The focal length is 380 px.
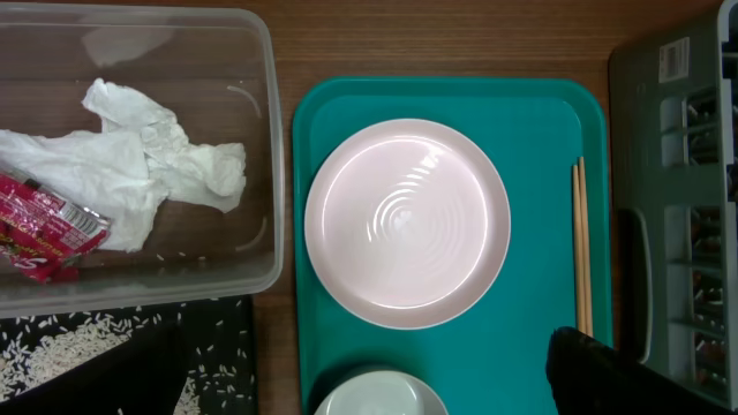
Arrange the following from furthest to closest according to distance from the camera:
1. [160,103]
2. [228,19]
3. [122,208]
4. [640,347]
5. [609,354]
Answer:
[640,347] → [160,103] → [122,208] → [228,19] → [609,354]

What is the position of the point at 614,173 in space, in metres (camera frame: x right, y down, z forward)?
(0.254, -0.037, 0.386)

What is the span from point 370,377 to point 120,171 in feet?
0.88

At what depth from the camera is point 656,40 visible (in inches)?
13.21

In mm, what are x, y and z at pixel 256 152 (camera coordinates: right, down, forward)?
(-102, -51, 336)

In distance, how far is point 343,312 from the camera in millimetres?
344

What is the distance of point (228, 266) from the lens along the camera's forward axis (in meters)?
0.31

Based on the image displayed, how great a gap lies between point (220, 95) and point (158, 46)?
0.06m

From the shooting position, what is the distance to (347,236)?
0.34 metres

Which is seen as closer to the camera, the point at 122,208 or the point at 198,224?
the point at 122,208

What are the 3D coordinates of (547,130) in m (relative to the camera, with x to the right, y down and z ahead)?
(0.178, -0.079, 0.373)

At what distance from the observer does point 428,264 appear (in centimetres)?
35.0

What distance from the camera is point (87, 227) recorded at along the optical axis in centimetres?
29.8

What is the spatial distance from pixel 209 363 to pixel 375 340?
0.485 feet

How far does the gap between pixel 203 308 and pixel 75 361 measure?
0.356 ft

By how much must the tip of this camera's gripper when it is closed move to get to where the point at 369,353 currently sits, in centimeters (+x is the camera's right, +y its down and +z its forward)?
(0.1, 10.0, 25.2)

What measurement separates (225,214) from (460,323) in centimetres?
24.1

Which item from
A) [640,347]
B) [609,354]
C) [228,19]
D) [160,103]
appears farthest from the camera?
[640,347]

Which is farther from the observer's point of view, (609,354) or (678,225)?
(678,225)

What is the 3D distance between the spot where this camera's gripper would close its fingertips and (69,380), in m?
0.06

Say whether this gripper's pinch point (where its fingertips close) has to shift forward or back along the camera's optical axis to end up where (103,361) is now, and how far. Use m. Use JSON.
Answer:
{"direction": "back", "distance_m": 0.026}

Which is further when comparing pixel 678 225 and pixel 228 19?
pixel 678 225

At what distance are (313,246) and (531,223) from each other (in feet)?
0.71

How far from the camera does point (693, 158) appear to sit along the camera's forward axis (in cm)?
31.0

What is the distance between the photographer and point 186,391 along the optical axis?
32.2 centimetres

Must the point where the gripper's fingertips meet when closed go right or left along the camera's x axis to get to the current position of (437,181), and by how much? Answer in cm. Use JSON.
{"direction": "right", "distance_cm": 6.4}

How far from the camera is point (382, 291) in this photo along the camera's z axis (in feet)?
1.12
